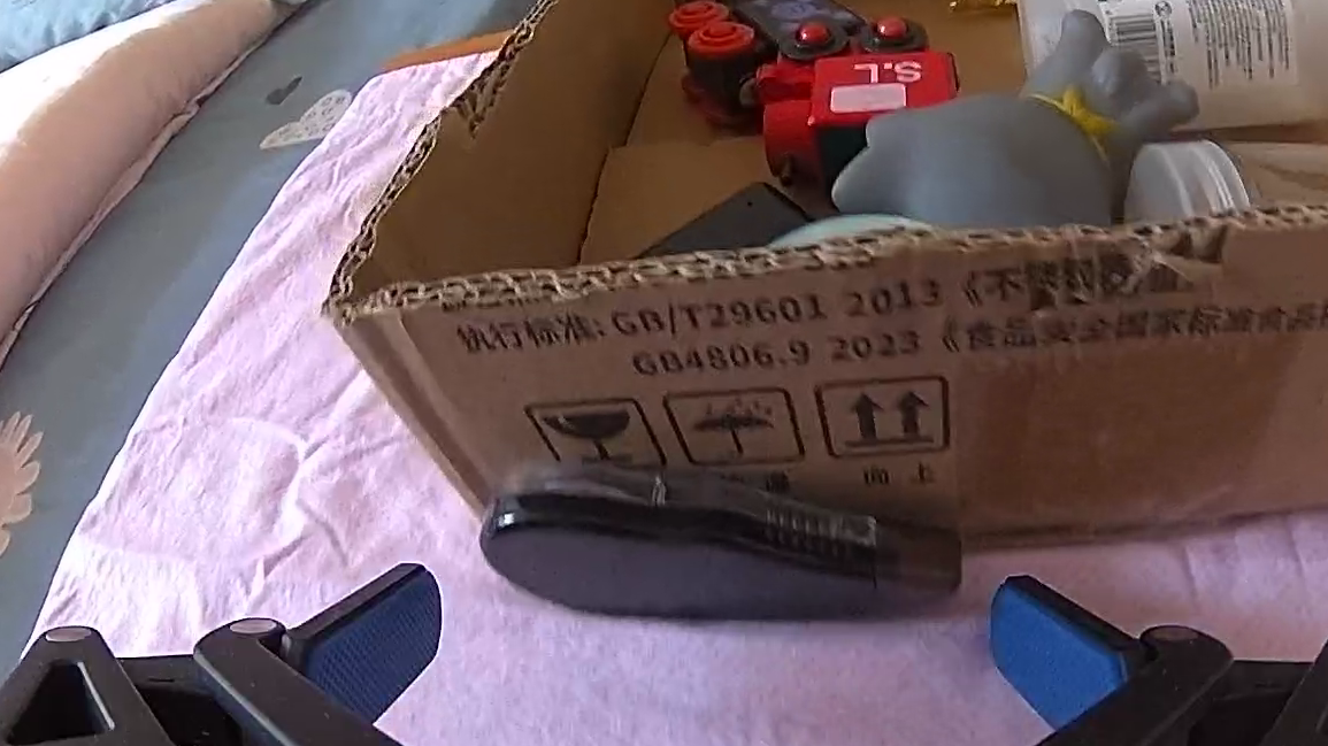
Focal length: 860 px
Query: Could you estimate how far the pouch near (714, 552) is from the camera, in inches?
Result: ~5.6 inches.
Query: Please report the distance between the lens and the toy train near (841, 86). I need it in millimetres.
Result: ~200 millimetres.
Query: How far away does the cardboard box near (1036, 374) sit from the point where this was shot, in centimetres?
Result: ~12.1 centimetres.
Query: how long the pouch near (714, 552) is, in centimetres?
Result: ~8.5 centimetres.
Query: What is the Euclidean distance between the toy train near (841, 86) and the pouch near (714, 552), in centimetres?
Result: ~12.0 centimetres.
